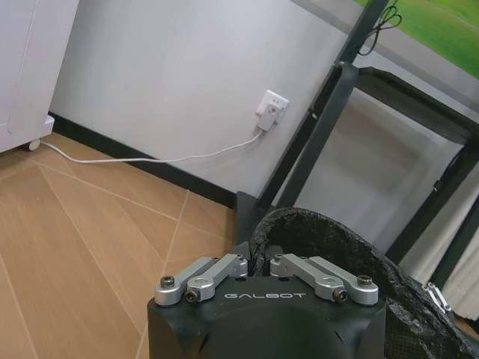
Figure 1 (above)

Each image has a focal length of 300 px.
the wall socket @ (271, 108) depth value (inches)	37.5
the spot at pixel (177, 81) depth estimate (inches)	37.0
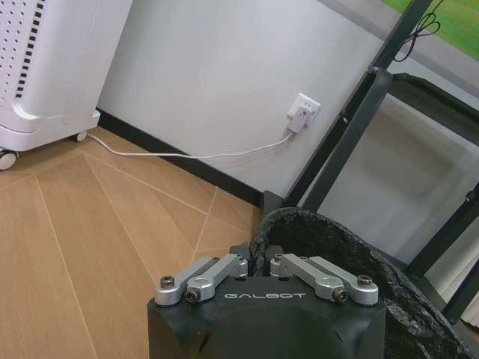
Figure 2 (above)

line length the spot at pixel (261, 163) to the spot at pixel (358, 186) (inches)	14.5
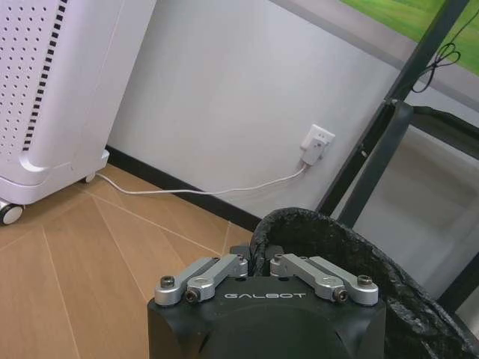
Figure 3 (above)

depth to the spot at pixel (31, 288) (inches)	19.5
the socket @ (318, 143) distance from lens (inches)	37.0
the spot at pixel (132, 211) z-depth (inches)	33.2
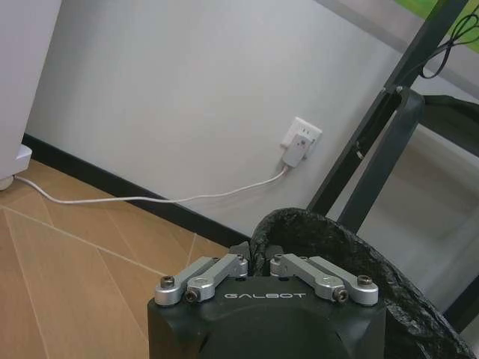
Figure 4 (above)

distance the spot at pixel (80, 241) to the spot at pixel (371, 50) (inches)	32.1
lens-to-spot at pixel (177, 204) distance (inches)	34.0
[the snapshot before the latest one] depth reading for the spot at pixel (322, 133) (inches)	37.6
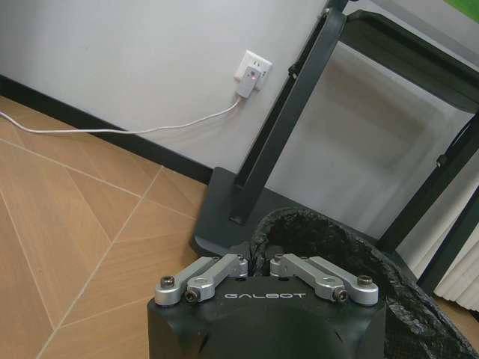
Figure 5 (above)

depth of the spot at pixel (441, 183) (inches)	33.5
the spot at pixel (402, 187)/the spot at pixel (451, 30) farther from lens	spot at pixel (402, 187)
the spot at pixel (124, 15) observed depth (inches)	31.5
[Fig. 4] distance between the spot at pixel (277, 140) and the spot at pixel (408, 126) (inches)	13.2
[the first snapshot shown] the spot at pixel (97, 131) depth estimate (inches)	38.9
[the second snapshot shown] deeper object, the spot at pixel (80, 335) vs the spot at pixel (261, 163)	spot at pixel (261, 163)
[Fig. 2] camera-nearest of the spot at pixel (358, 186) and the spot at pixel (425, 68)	spot at pixel (425, 68)
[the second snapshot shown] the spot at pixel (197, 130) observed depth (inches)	41.3
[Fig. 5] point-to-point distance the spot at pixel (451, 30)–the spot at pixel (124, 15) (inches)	35.9
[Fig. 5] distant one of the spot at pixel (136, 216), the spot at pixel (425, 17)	spot at pixel (425, 17)
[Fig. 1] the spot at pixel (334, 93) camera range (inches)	28.9
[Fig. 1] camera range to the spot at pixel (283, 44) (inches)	36.0
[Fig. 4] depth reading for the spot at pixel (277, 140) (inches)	31.6
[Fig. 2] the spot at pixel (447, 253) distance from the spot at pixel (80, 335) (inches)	45.0
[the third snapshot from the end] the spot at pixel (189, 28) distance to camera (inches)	35.3
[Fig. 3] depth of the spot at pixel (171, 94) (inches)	37.7
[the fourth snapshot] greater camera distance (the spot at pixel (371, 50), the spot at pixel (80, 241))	spot at pixel (371, 50)
